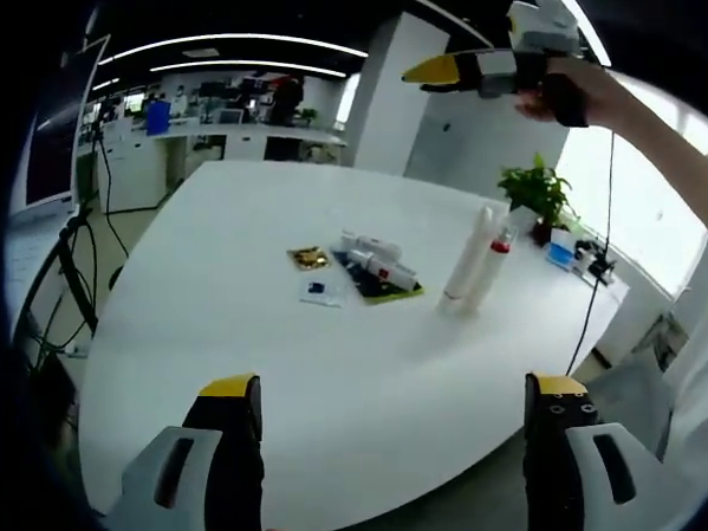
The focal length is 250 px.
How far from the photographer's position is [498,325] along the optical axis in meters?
0.370

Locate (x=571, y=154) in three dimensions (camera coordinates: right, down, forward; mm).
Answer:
(2035, -1111, 1532)

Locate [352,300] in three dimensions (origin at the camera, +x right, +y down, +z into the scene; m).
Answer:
(-0.002, 0.051, 0.360)

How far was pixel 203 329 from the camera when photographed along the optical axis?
25.7cm

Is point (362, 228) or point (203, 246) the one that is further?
point (362, 228)

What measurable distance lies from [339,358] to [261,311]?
0.118m

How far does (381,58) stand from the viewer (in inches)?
81.18

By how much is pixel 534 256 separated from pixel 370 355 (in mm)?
811

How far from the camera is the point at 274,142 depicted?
282.8 cm

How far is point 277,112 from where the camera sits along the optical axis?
310.4 centimetres

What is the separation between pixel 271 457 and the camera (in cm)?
16.0

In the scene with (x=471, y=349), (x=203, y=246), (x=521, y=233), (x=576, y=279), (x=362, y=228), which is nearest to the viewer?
(x=471, y=349)

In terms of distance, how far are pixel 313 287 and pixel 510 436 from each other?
33.3 centimetres

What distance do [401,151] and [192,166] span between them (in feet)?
10.501

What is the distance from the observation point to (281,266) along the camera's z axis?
1.298 feet

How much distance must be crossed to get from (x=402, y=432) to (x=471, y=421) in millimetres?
84

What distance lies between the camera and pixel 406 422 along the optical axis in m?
0.212

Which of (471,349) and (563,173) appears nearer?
(471,349)

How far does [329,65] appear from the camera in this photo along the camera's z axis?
4.319 metres

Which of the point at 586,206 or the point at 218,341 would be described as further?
the point at 586,206

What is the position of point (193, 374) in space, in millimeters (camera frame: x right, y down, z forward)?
(-174, 111, 205)

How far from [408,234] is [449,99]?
3.266m

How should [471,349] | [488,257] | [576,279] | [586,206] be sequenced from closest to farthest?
[471,349] → [488,257] → [576,279] → [586,206]
